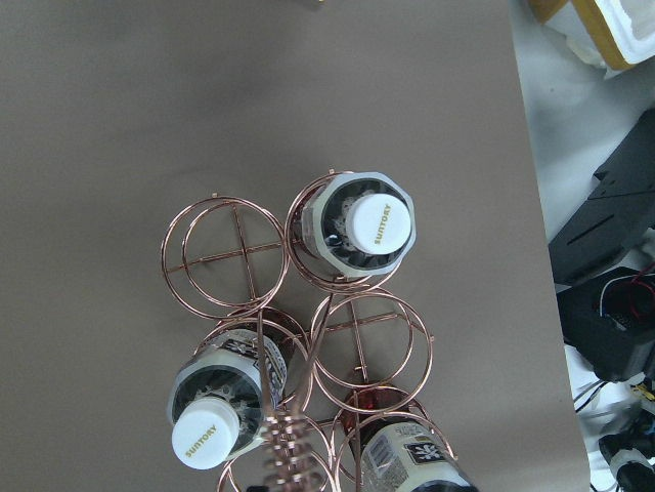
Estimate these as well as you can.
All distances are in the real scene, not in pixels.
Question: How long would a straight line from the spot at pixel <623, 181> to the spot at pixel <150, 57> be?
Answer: 0.484 meters

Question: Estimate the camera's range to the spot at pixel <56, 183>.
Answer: 0.433 meters

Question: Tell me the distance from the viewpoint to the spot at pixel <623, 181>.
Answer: 0.493 meters

